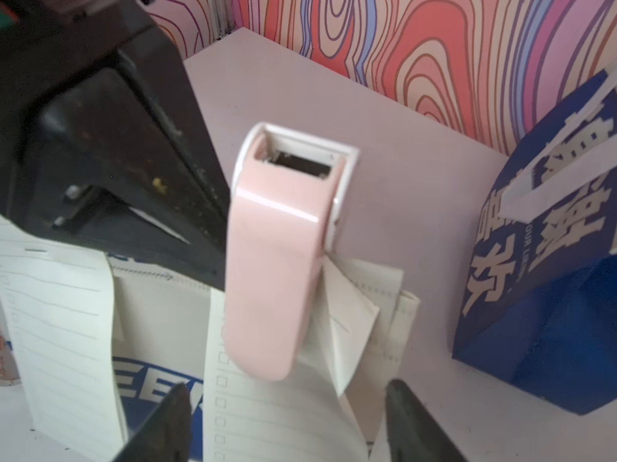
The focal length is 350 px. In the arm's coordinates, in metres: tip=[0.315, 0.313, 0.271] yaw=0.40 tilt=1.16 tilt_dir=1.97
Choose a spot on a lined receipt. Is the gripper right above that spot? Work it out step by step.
Lined receipt: at (52, 280)
Where the gripper would land: (292, 432)
Error right in the image ≈ -0.114 m
Error up in the image ≈ 0.055 m
Image right, in the arm's axes = (cos(yaw), sin(yaw)) = (cos(0.40), sin(0.40)) = (0.921, 0.389)
Image up, in the arm's axes = (-sin(yaw), cos(yaw)) = (-0.389, 0.921)
Move = error right · image right + error up · image up = -0.114 · (0.921, 0.389) + 0.055 · (-0.389, 0.921) = (-0.126, 0.006) m
New position = tip + move = (0.315, 0.313) + (-0.126, 0.006) = (0.189, 0.319) m
Length of the move = √((-0.126)² + 0.006²) = 0.126 m
Lined up (within 0.02 m)? 0.126 ≥ 0.02, so no
